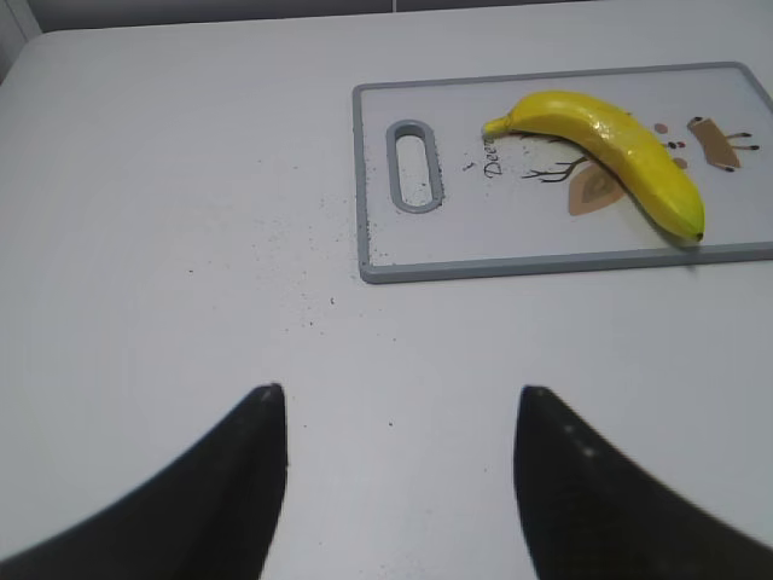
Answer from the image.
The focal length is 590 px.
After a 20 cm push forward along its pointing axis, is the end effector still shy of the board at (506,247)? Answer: Yes.
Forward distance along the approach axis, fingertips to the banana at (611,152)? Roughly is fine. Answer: Approximately 36 cm.
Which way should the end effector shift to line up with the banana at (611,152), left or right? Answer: Right.
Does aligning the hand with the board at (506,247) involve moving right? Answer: Yes.
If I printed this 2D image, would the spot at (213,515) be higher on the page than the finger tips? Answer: No.
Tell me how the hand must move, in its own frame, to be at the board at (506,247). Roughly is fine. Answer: Right by 8 cm / down by 6 cm / forward by 31 cm.
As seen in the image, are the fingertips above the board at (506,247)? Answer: No.
